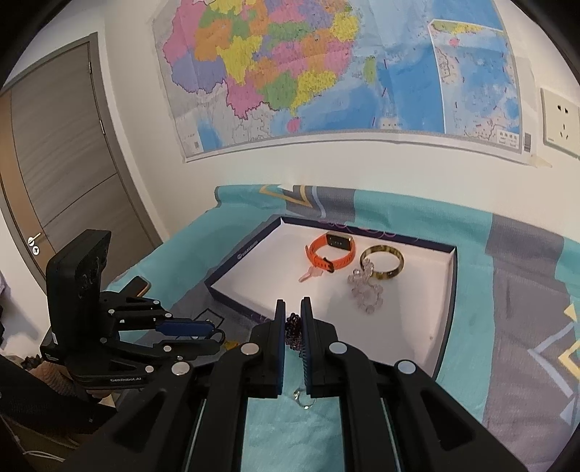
Question: Could a parallel gripper set to 200 mm close around the orange watch at column 335, row 240? (Y/N)
Answer: Y

Question: How far is the map at column 250, row 71 to the orange watch at column 335, row 240? A rough figure will do.
Answer: approx. 394 mm

Question: please estimate depth for the map at column 250, row 71
A rough figure will do.
Answer: approx. 350 mm

